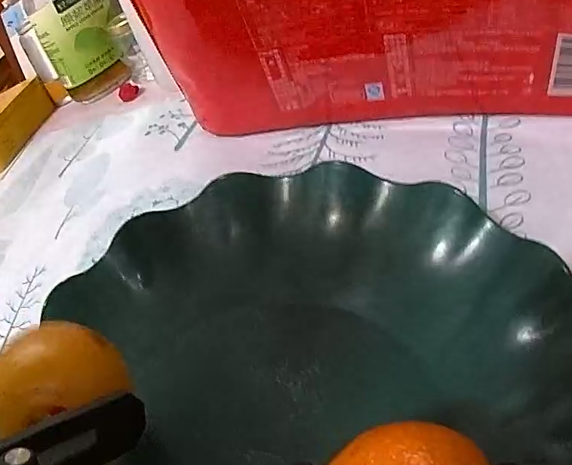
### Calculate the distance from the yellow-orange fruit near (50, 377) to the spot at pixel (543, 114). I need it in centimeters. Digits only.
25.3

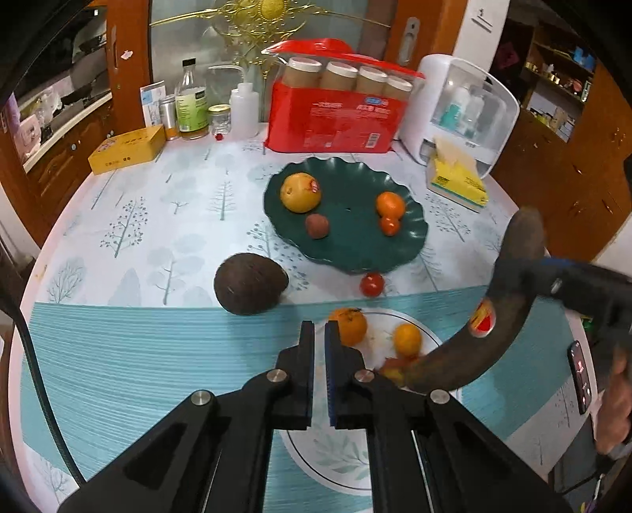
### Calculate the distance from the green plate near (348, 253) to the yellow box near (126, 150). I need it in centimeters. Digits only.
49.6

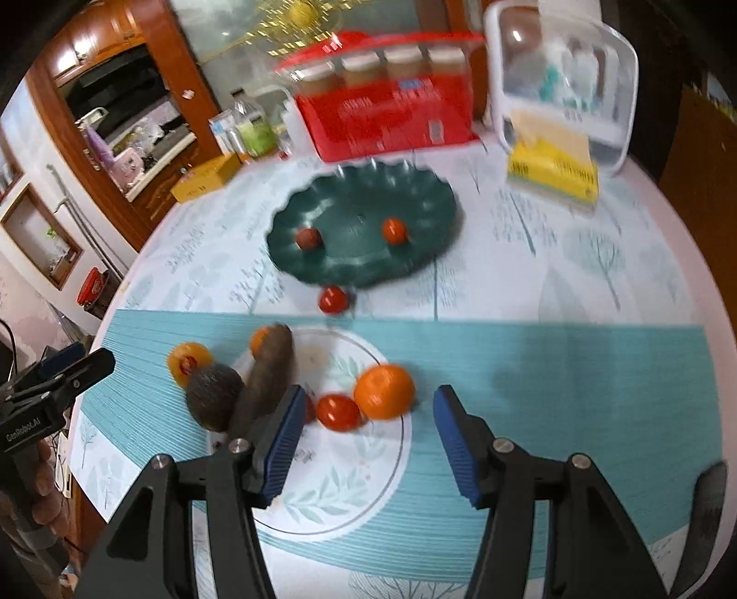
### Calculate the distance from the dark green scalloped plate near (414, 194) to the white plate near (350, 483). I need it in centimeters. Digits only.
34.1

